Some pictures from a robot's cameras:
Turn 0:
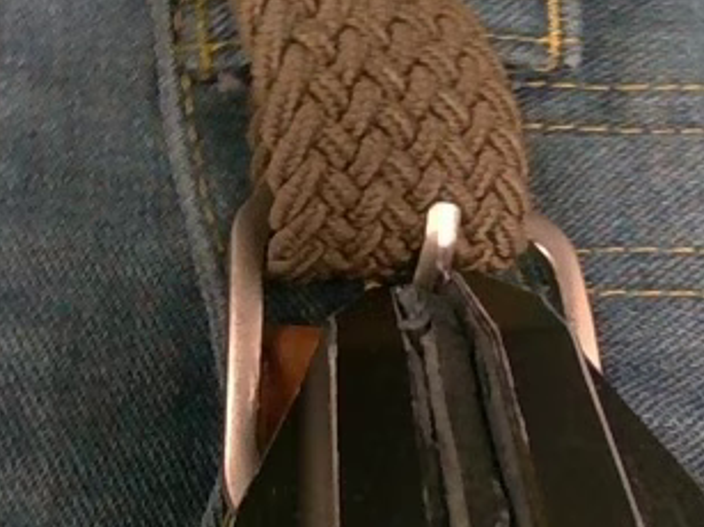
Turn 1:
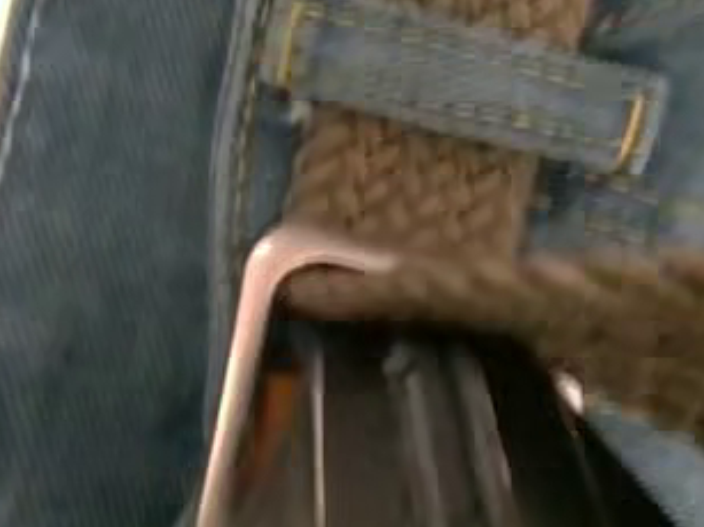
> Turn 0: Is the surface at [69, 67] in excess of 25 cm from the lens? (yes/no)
No.
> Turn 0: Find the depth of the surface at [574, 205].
About 11.3 cm.
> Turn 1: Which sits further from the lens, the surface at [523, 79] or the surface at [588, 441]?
The surface at [523, 79].
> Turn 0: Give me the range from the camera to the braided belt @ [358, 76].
About 9.3 cm.
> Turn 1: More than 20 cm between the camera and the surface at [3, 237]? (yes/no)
No.
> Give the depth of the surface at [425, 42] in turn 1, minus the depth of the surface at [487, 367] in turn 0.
2.9 cm.
